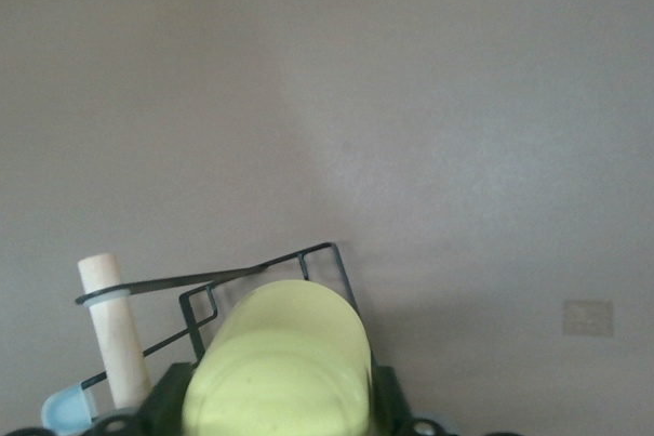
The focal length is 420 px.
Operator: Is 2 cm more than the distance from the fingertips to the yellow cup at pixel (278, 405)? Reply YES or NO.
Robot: NO
